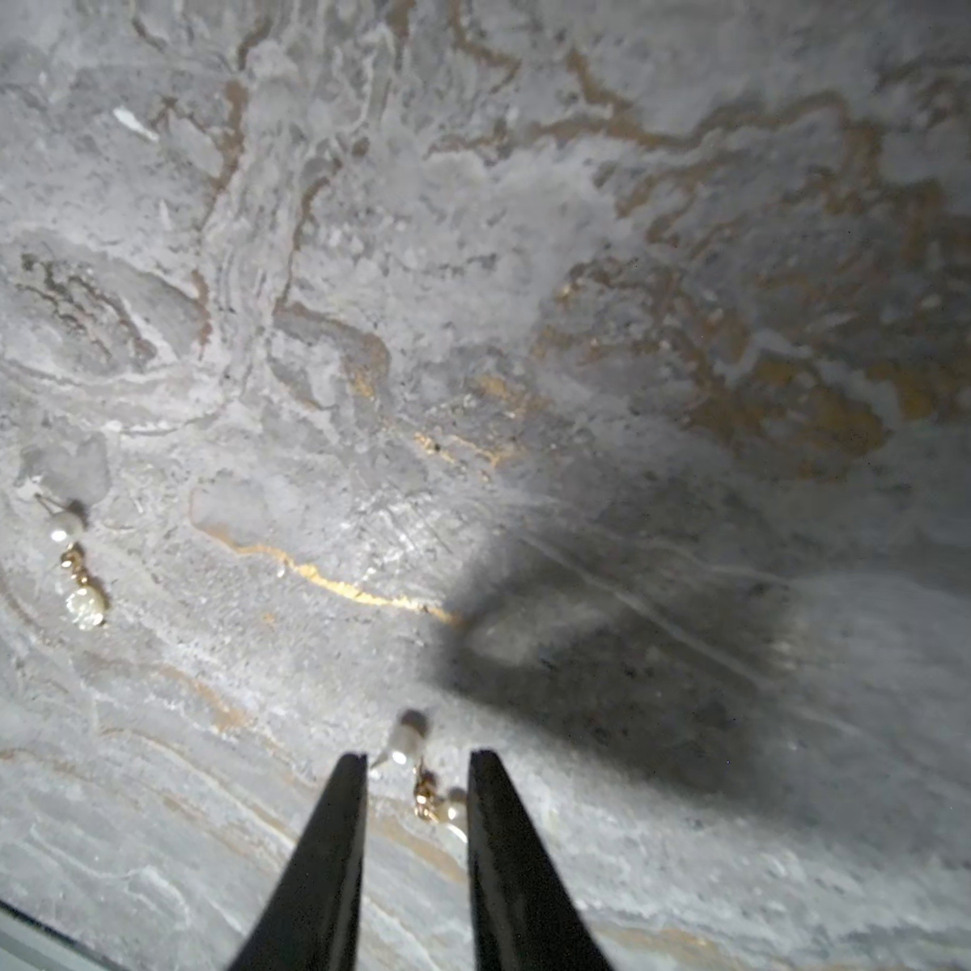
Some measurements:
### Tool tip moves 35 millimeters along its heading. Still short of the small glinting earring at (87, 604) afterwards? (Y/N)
Y

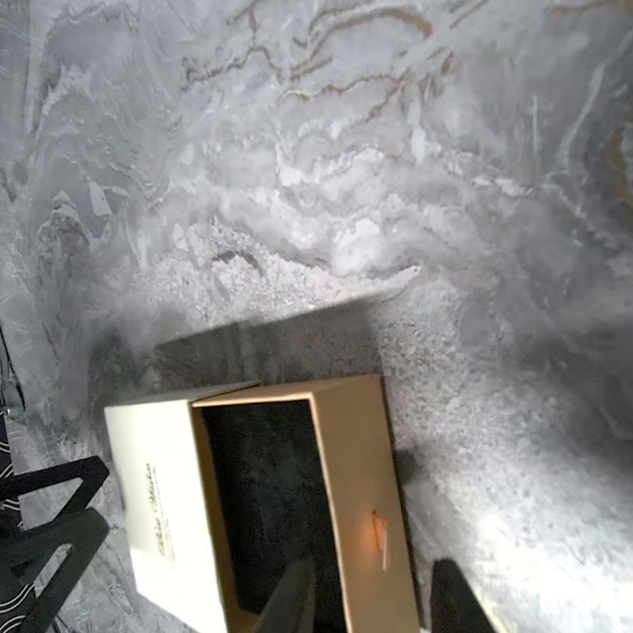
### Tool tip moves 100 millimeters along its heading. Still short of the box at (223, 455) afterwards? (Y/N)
N

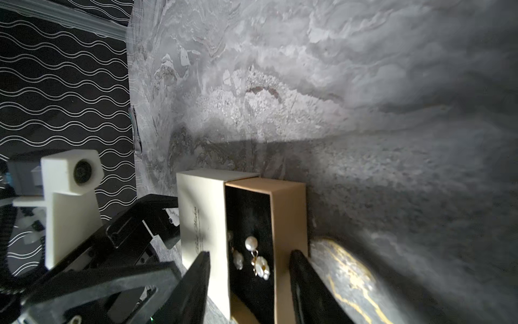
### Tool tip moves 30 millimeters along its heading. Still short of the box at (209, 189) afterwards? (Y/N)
Y

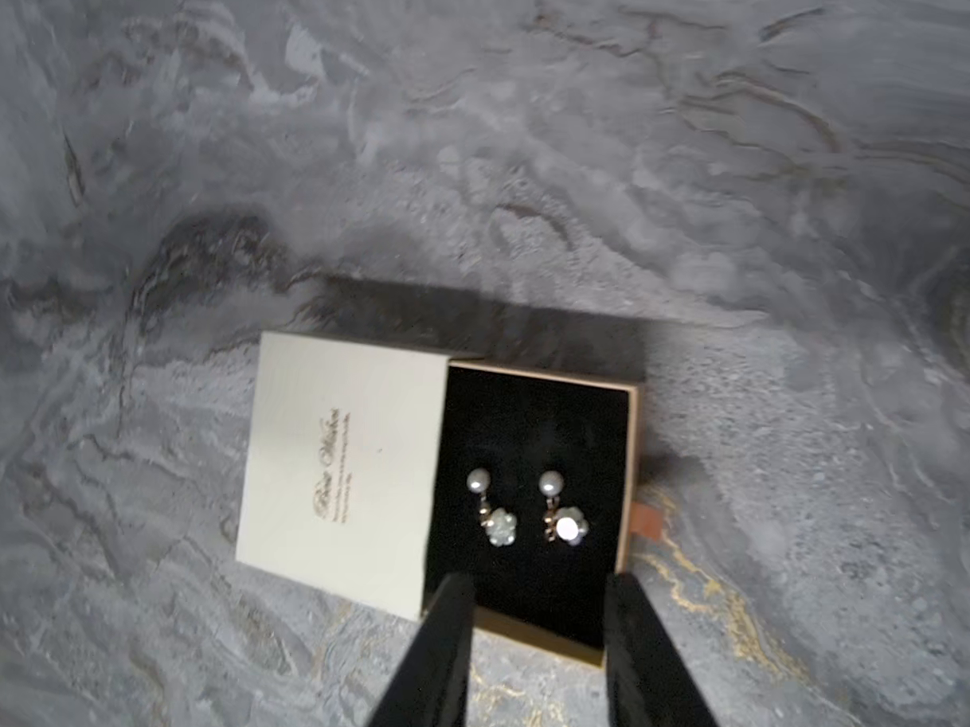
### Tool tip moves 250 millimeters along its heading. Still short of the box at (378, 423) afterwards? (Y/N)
N

